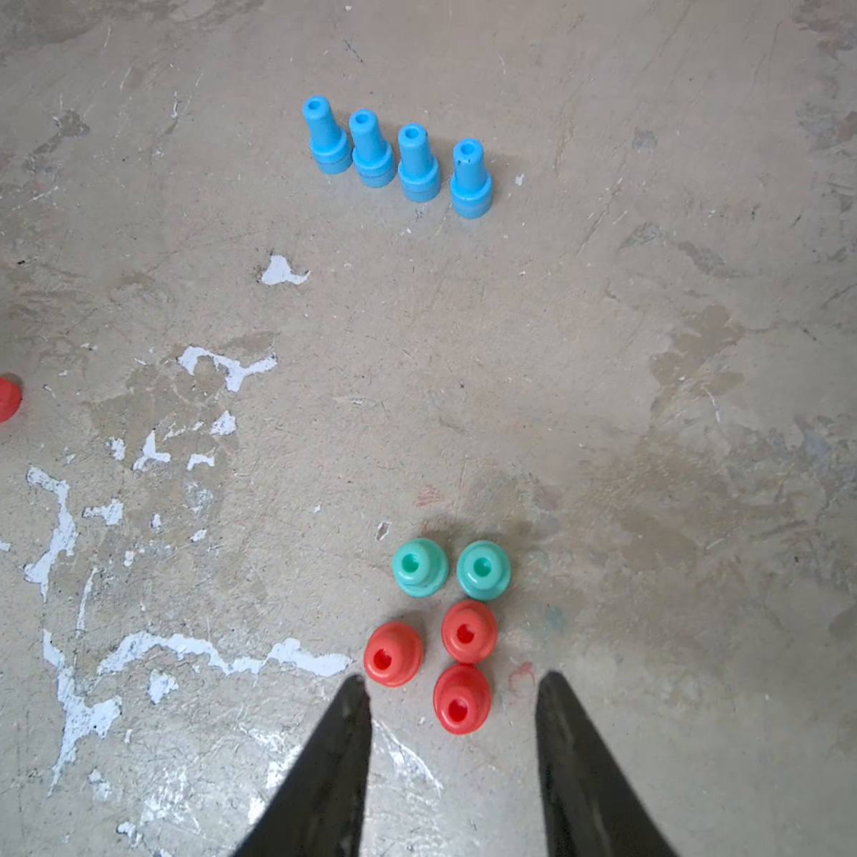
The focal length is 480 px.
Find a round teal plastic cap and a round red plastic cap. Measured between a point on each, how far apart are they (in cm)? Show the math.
Round teal plastic cap: pixel (483, 563), depth ~ 21.5 cm
Round red plastic cap: pixel (468, 623), depth ~ 20.2 cm
Difference in the image plane ~ 2.1 cm
Depth difference = 21.5 - 20.2 = 1.3 cm
Straight-line distance = sqrt(difference in the image plane**2 + depth difference**2) = sqrt(2.1**2 + 1.3**2) = 2.5 cm
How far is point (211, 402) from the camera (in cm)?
28.4
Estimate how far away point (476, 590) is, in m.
0.221
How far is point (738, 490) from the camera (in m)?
0.244
